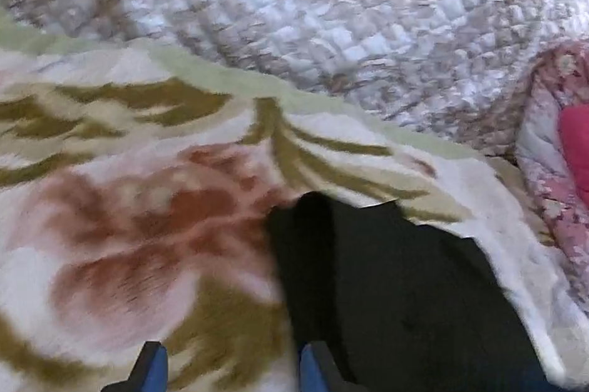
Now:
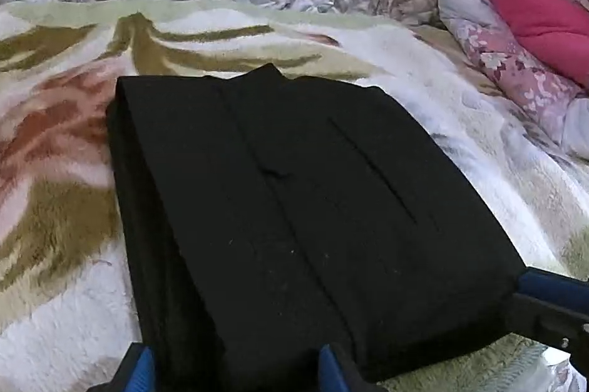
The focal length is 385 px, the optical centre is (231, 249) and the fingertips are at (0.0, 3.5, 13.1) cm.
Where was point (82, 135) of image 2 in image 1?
[246, 238]
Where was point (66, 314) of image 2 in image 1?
out of view
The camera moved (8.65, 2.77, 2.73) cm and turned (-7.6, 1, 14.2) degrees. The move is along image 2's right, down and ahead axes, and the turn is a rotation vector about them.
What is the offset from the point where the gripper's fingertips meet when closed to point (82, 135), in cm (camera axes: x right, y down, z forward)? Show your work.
In image 1: (246, 238)
Lens distortion: too large to triangulate
Estimated depth ~ 20.8 cm
Right of the camera ~ -8.7 cm
Down from the camera ~ -6.8 cm
From the fingertips = (right, down, depth) - fingertips = (-8.7, -6.8, 20.8) - (0.0, 3.5, 13.1) = (-8.7, -10.3, 7.7) cm
Between the fingers? no
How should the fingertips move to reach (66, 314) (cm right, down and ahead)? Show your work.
In image 1: out of view, so can't triangulate
Estimated depth ~ 14.2 cm
Right of the camera ~ -6.6 cm
Down from the camera ~ 2.6 cm
From the fingertips = (right, down, depth) - fingertips = (-6.6, 2.6, 14.2) - (0.0, 3.5, 13.1) = (-6.6, -0.9, 1.1) cm
Between the fingers? no
